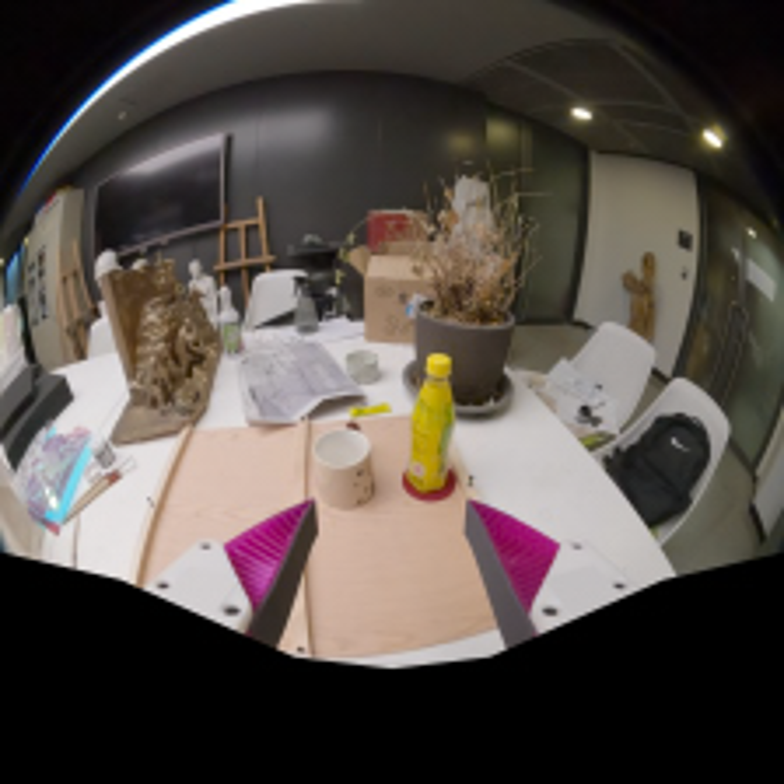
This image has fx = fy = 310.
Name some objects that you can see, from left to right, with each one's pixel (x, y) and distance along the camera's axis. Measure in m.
1. bronze relief sculpture: [166, 344]; 0.554 m
2. wooden board: [222, 484]; 0.463 m
3. wooden easel: [267, 260]; 2.115 m
4. white chair: [271, 295]; 1.762 m
5. newspaper: [281, 383]; 0.748 m
6. white ceramic mug: [344, 474]; 0.408 m
7. cardboard box: [390, 281]; 0.879 m
8. wooden board: [397, 572]; 0.358 m
9. yellow bottle: [435, 407]; 0.394 m
10. white chair: [614, 358]; 1.151 m

